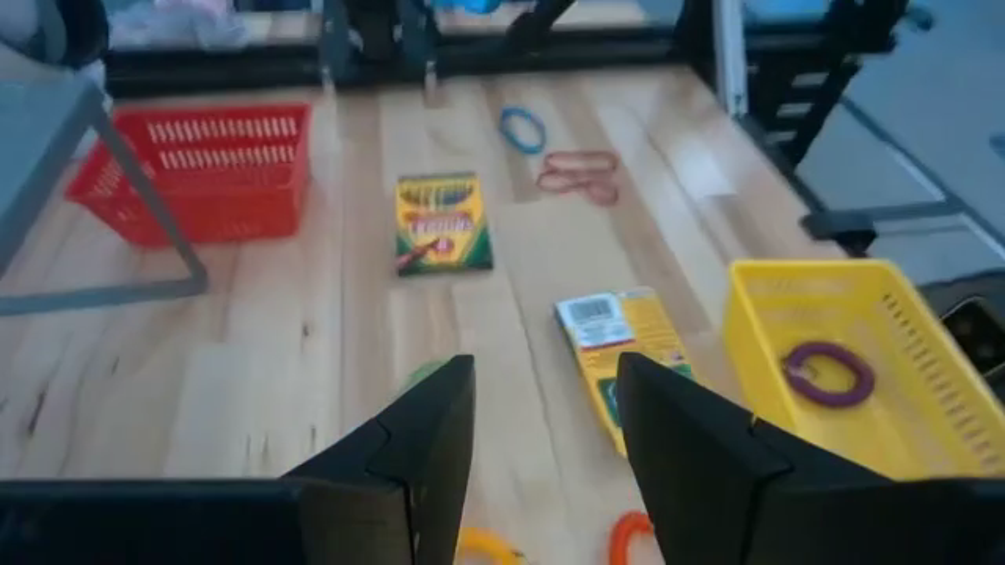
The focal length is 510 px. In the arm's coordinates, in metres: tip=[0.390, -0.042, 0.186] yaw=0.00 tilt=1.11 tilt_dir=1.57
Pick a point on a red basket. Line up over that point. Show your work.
Red basket: pixel (222, 156)
Going straight down, the gripper lands: below the image
Offset right in the image: about -0.259 m
Offset up in the image: about 0.325 m
Image right, in the arm's axes = (cos(yaw), sin(yaw)) = (cos(0.00), sin(0.00)) = (1.000, 0.000)
Image up, in the arm's axes = (-sin(yaw), cos(yaw)) = (0.000, 1.000)
Move = offset right * image right + offset up * image up = -0.259 * (1.000, 0.000) + 0.325 * (0.000, 1.000) = (-0.259, 0.325) m
Target = tip + move = (0.390, -0.042) + (-0.259, 0.325) = (0.131, 0.283) m
Length of the move = sqrt((-0.259)^2 + 0.325^2) = 0.416 m
Lined up already (within 0.02 m)? 0.416 >= 0.02, so no
